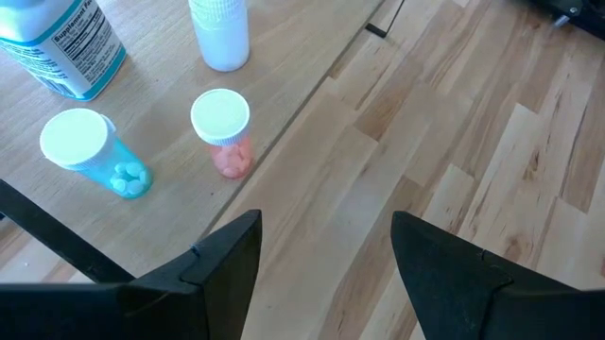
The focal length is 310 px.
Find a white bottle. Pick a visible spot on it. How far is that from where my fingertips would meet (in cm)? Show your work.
Where the fingertips would meet: pixel (332, 225), depth ≈ 11.0 cm
White bottle: pixel (219, 34), depth ≈ 18.7 cm
Forward = object depth - fingertip depth = 18.7 - 11.0 = 7.7 cm
Right of the fingertips ≈ -6.2 cm
Down from the fingertips ≈ -10.4 cm
Distance = sqrt(forward^2 + right^2 + down^2) = sqrt(7.7^2 + (-6.2)^2 + (-10.4)^2) = 14.3 cm
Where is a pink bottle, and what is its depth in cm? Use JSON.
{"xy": [222, 132], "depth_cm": 13.6}
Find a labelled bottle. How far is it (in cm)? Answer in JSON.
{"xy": [57, 42], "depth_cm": 15.8}
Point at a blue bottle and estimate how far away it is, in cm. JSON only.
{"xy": [85, 150], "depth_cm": 12.6}
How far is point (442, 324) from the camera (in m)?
0.075
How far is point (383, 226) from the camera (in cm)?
34.7
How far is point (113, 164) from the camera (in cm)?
14.9
